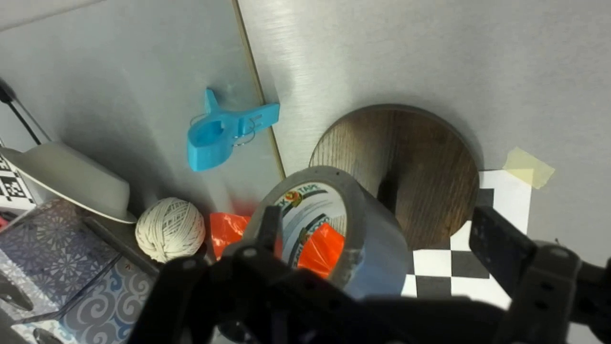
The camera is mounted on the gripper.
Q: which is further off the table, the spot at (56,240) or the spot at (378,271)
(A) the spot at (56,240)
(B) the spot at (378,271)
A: (B) the spot at (378,271)
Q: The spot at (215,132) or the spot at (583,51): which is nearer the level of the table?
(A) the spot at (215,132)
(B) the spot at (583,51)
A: (B) the spot at (583,51)
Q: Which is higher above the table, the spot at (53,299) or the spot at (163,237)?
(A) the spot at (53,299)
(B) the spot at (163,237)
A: (A) the spot at (53,299)
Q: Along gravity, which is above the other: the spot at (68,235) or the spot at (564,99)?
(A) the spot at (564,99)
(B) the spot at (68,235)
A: (B) the spot at (68,235)
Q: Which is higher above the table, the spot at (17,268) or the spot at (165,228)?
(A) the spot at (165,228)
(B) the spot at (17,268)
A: (B) the spot at (17,268)
